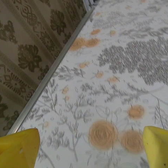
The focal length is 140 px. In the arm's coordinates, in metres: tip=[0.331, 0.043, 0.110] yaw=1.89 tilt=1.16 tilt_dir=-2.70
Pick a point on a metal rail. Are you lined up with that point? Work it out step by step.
Metal rail: pixel (45, 84)
Spot straight below the gripper: (113, 160)
Offset right in the image ≈ -0.132 m
Offset up in the image ≈ 0.158 m
Image right, in the arm's axes = (cos(yaw), sin(yaw)) = (cos(1.89), sin(1.89)) = (-0.314, 0.949)
Image up, in the arm's axes = (-sin(yaw), cos(yaw)) = (-0.949, -0.314)
Move = offset right × image right + offset up × image up = -0.132 × (-0.314, 0.949) + 0.158 × (-0.949, -0.314) = (-0.108, -0.175) m
Goal = tip + move = (0.331, 0.043) + (-0.108, -0.175) = (0.223, -0.132) m
Distance to move = √((-0.108)² + (-0.175)²) = 0.206 m
Lined up (within 0.02 m)? 0.206 ≥ 0.02, so no
